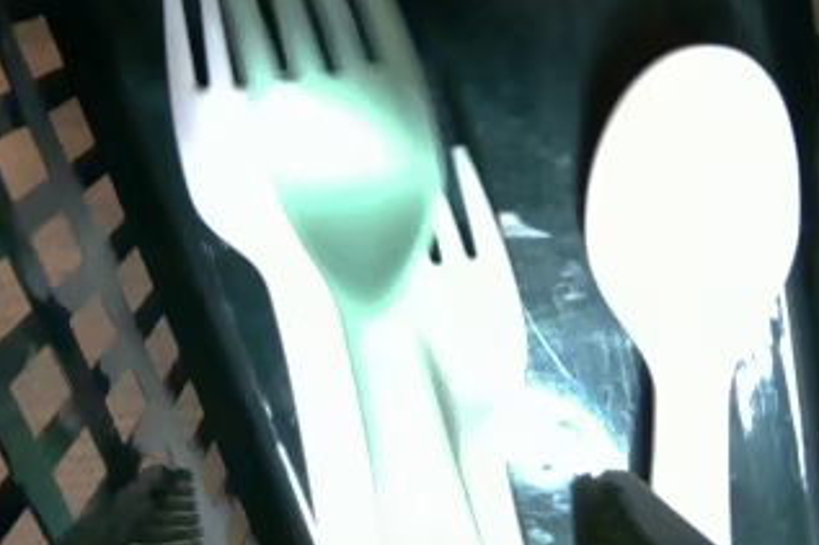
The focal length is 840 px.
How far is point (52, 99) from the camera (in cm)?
12.6
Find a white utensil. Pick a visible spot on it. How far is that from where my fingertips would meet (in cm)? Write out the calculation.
Where the fingertips would meet: pixel (367, 513), depth ≈ 9.5 cm
White utensil: pixel (693, 179), depth ≈ 13.6 cm
Ahead = object depth - fingertip depth = 13.6 - 9.5 = 4.1 cm
Right of the fingertips ≈ 5.3 cm
Down from the fingertips ≈ -4.0 cm
Total distance = √(ahead² + right² + down²) = √(4.1² + 5.3² + (-4.0)²) = 7.8 cm
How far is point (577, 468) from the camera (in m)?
0.163
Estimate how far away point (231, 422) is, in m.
0.158
